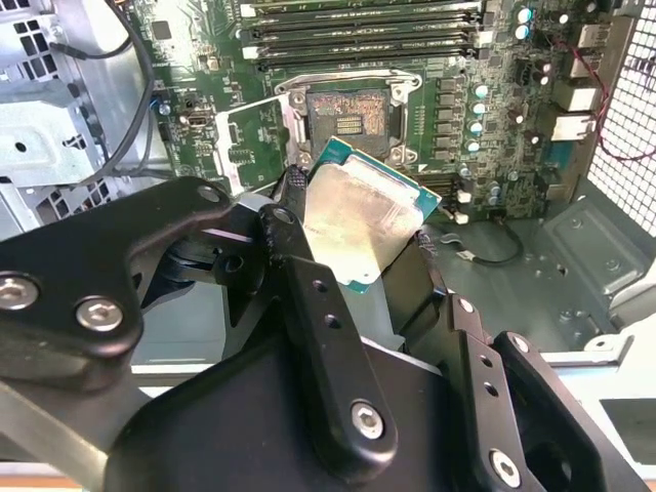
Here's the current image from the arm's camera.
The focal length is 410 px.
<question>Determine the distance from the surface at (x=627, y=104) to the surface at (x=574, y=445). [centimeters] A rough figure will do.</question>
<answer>approx. 23 cm</answer>
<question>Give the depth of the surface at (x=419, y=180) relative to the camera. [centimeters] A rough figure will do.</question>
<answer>approx. 32 cm</answer>
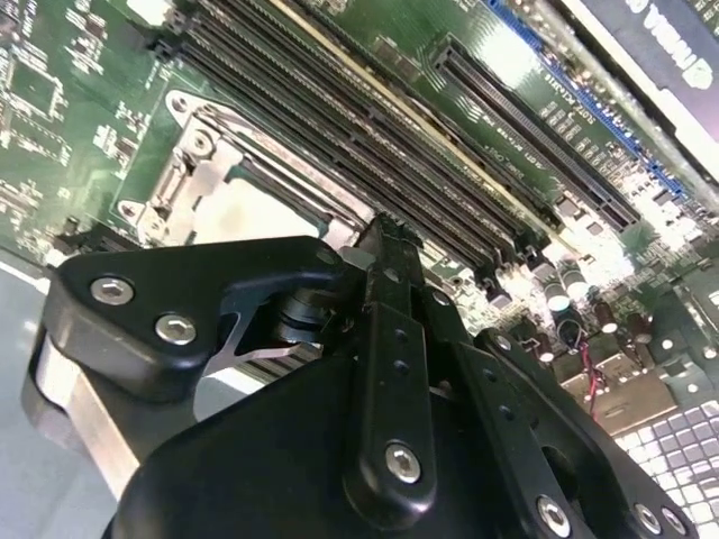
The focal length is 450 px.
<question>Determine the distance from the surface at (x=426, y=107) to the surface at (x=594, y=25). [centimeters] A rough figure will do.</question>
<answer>approx. 8 cm</answer>
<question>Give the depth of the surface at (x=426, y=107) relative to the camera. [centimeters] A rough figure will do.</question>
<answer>approx. 14 cm</answer>
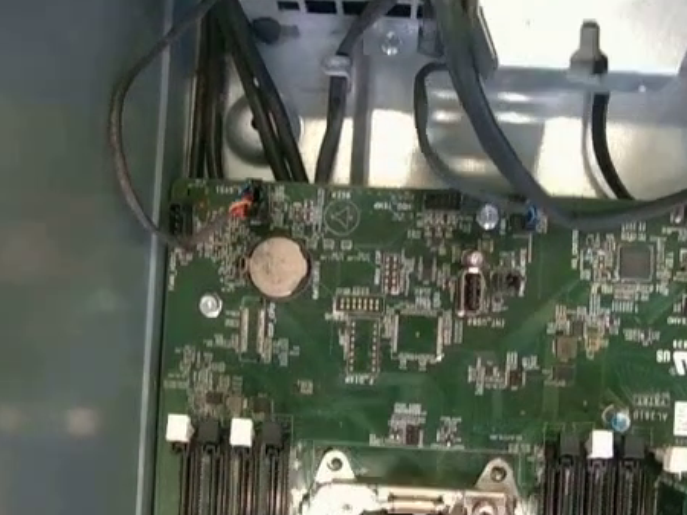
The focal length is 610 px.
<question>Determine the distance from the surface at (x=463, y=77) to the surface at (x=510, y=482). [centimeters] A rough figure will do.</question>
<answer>approx. 13 cm</answer>
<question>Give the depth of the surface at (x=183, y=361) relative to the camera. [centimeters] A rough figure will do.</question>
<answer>approx. 21 cm</answer>
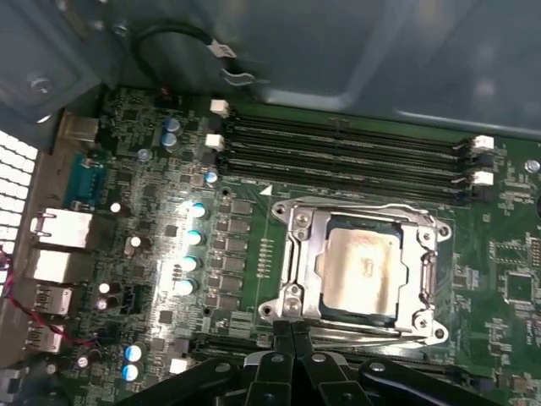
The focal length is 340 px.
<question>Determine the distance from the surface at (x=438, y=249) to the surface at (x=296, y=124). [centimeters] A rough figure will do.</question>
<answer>approx. 11 cm</answer>
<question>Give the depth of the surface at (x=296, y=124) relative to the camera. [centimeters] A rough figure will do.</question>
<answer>approx. 20 cm</answer>
